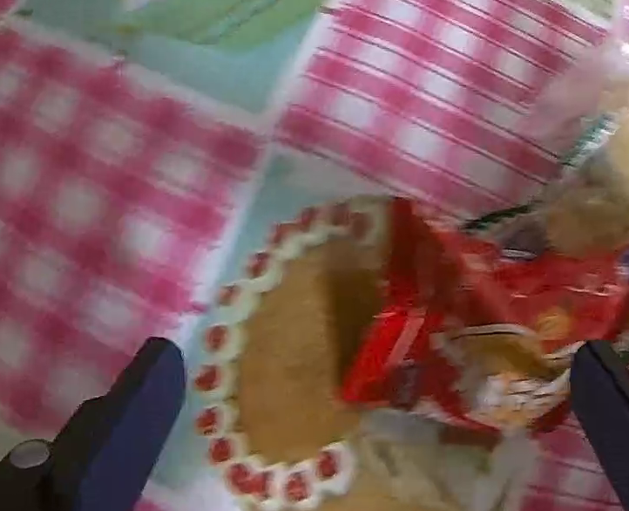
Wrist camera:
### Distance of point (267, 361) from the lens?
Around 16.0 centimeters

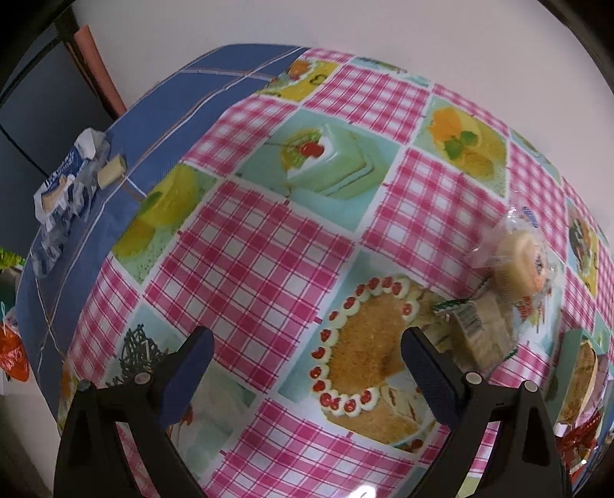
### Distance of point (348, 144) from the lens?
Around 19.6 centimeters

